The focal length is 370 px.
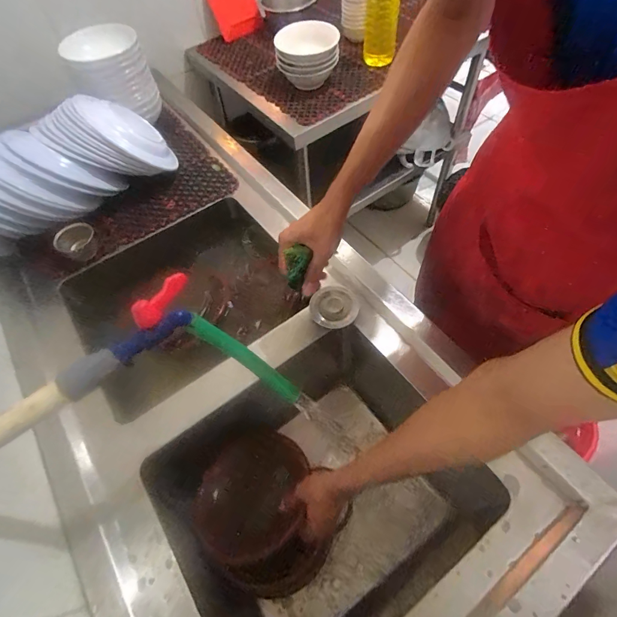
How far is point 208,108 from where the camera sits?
1.363 m

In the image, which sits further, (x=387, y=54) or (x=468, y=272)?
(x=387, y=54)

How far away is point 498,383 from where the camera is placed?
326 millimetres

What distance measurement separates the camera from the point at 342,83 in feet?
3.351

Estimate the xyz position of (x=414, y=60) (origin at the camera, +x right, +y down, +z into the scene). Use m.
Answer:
(0.132, -0.310, 0.459)

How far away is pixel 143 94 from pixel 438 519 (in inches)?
46.05

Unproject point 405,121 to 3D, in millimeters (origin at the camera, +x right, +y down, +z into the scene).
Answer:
(129, -248, 488)

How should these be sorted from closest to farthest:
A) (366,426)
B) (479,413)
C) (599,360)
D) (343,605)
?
(599,360)
(479,413)
(343,605)
(366,426)

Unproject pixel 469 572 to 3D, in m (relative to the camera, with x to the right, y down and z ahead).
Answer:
(0.195, 0.320, 0.445)

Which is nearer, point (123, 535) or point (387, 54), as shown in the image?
point (123, 535)

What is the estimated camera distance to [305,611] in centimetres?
65.3

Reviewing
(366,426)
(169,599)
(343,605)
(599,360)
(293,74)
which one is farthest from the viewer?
(293,74)

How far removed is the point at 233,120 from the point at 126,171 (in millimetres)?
736

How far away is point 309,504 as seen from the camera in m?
0.533

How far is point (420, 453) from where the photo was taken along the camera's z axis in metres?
0.376

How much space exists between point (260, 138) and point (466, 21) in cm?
110.8

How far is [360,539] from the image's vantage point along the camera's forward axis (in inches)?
28.11

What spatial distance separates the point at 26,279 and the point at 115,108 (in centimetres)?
41.5

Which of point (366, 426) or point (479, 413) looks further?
point (366, 426)

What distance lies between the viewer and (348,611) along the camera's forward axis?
25.38 inches

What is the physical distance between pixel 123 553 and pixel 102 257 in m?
0.547

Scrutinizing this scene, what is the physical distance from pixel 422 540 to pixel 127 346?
25.02 inches

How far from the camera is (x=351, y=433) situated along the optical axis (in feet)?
2.695
